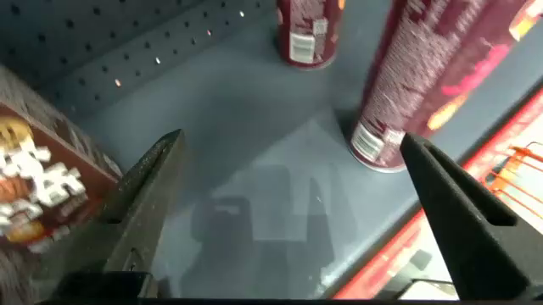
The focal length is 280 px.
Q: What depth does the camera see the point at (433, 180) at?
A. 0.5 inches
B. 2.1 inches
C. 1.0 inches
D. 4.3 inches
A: D. 4.3 inches
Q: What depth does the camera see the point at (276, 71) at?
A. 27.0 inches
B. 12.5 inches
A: B. 12.5 inches
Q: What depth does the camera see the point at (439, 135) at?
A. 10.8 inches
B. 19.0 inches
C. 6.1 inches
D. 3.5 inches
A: A. 10.8 inches
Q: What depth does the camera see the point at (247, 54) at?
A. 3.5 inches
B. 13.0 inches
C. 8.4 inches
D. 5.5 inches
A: B. 13.0 inches
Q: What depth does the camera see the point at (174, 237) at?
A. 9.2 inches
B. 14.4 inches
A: A. 9.2 inches
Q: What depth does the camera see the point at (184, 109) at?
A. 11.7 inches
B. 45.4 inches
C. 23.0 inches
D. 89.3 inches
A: A. 11.7 inches
